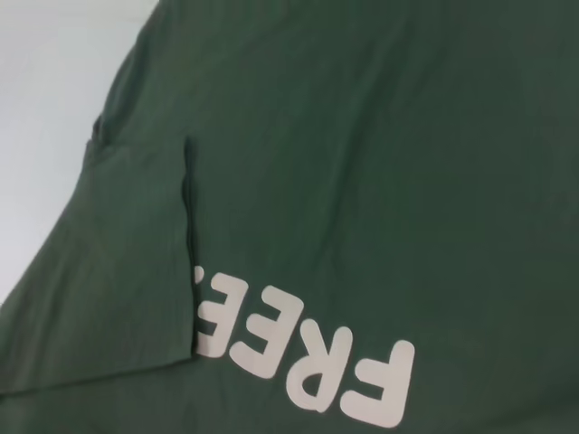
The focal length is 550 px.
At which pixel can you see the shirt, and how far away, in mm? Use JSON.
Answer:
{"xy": [361, 163], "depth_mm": 365}

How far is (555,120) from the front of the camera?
1.059 ft

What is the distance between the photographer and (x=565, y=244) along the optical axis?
292 millimetres

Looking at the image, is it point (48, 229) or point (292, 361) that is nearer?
point (292, 361)

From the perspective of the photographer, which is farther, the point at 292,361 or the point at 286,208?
the point at 286,208

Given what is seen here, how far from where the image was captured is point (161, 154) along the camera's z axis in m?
0.45

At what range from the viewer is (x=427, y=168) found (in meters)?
0.34

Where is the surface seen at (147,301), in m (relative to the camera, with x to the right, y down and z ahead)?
(-0.104, 0.059, 0.389)

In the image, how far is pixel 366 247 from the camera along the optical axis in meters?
0.34

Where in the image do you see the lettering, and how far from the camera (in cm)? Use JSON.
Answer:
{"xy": [311, 349], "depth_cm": 32.5}

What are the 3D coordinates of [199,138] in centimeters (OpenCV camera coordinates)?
(-7.6, -6.4, 43.8)

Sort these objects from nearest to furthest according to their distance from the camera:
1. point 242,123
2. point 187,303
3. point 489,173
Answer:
point 489,173 < point 187,303 < point 242,123

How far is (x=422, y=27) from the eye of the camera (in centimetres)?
39.3

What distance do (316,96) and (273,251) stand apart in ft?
0.41

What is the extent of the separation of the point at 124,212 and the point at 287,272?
159 mm

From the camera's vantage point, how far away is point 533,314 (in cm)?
28.4

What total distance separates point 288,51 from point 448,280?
232mm

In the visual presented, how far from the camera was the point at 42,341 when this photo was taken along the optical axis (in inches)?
16.03

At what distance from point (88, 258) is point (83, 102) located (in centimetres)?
17.4
